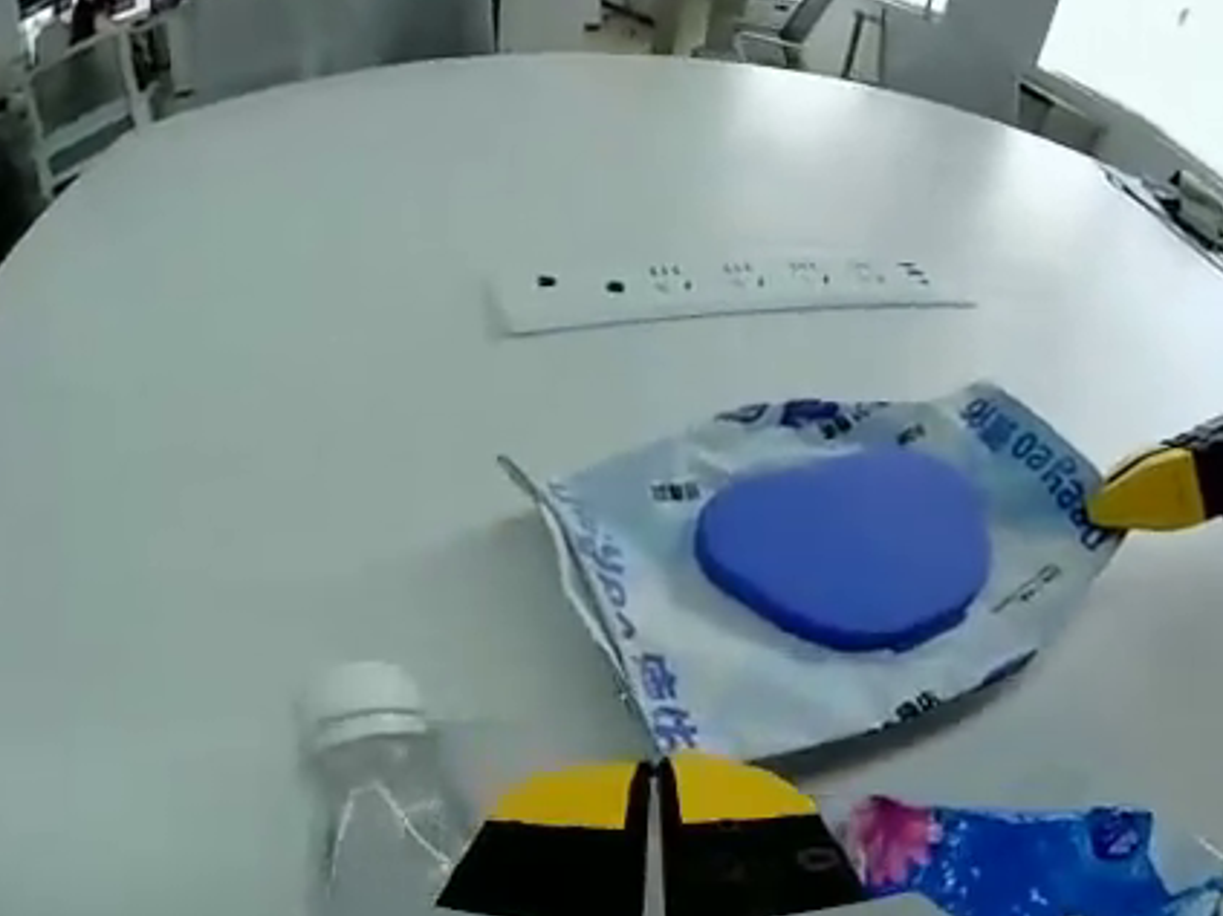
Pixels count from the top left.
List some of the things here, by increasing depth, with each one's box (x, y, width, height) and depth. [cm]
- blue plastic lid: [694, 448, 298, 205], 18.9 cm
- white power strip: [492, 257, 482, 78], 27.3 cm

